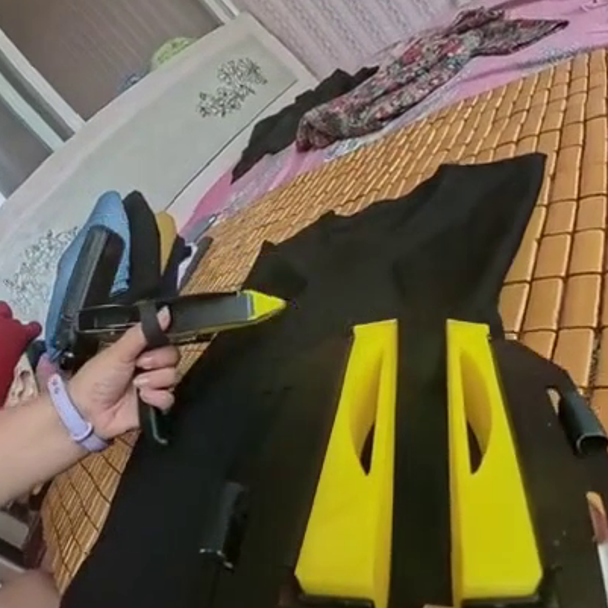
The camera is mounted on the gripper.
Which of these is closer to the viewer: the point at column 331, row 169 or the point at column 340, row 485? the point at column 340, row 485
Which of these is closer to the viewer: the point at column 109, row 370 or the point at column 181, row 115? the point at column 109, row 370
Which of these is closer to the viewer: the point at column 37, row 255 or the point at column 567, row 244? the point at column 567, row 244
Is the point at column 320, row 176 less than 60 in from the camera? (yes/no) yes
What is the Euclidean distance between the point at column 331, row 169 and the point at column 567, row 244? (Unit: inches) 21.0 in
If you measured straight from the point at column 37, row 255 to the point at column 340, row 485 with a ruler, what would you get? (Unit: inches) 53.3 in
